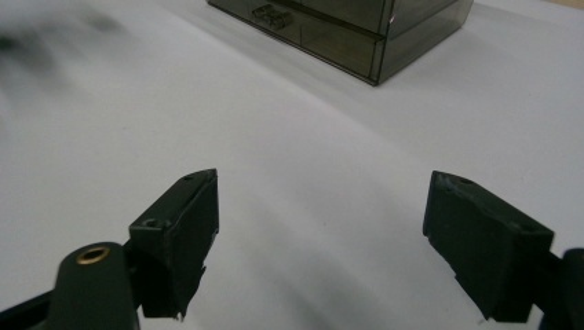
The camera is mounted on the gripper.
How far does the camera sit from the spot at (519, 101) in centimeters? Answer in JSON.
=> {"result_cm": 20.5}
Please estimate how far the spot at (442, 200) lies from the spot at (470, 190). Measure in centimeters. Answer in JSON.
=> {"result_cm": 0.9}
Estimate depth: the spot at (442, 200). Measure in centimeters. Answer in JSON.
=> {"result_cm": 8.9}
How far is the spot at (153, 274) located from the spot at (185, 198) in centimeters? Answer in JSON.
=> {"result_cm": 1.9}
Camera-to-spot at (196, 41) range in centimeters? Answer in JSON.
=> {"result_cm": 28.1}
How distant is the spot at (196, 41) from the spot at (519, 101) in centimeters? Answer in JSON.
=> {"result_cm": 26.9}
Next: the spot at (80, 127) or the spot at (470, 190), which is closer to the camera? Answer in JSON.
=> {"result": "spot at (470, 190)"}
